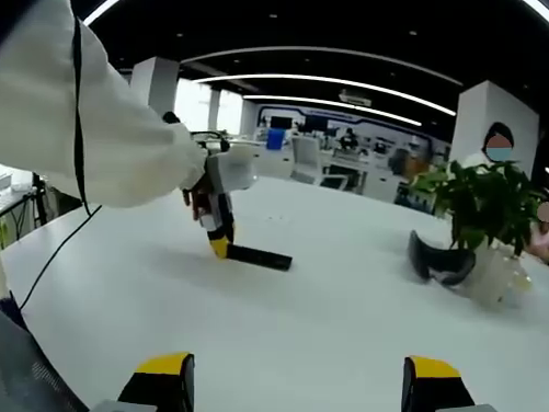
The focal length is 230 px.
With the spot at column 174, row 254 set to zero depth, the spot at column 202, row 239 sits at 73 mm.
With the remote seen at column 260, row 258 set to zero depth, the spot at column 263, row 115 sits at 5136 mm.
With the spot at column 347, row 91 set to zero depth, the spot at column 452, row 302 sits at -4464 mm.
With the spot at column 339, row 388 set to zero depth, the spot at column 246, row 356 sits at 39 mm.
